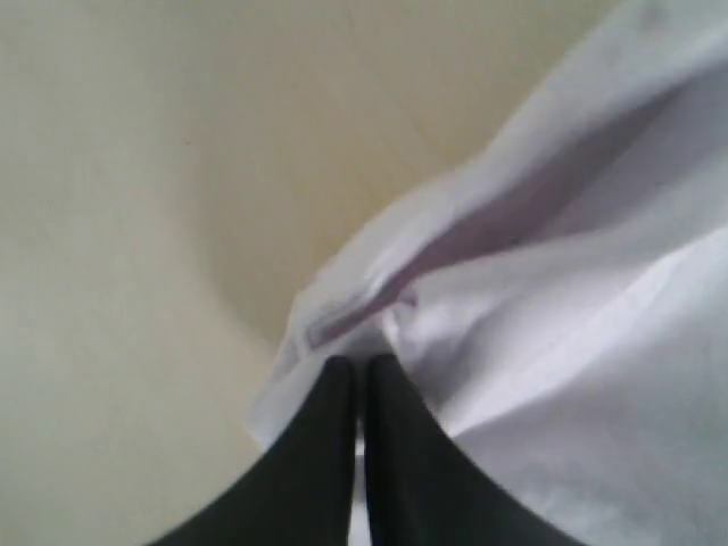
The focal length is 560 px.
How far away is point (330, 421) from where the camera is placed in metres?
0.089

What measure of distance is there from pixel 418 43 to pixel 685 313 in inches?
3.96

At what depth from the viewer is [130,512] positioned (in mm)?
196

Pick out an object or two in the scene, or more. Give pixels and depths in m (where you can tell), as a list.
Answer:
- shirt [569, 308]
- table [137, 172]: 0.192 m

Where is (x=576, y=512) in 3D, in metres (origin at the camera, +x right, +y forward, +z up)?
(0.053, 0.140, -0.065)

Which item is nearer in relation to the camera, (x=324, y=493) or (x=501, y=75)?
(x=324, y=493)

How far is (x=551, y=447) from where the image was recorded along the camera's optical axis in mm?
143

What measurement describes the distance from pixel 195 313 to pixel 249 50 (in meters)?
0.087

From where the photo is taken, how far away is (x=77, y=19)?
0.651ft

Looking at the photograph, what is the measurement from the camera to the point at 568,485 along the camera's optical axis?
0.462ft

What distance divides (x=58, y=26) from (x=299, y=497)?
0.651 feet

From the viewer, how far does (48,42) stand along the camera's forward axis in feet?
0.663

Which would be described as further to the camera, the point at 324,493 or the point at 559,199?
the point at 559,199

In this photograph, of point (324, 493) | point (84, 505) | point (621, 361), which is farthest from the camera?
point (84, 505)

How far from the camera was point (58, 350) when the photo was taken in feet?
0.665

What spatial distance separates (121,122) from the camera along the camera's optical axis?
19.3cm

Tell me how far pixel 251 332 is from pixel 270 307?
0.011 meters

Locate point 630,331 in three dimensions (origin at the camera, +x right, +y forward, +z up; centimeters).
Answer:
(6.6, 13.8, -2.0)
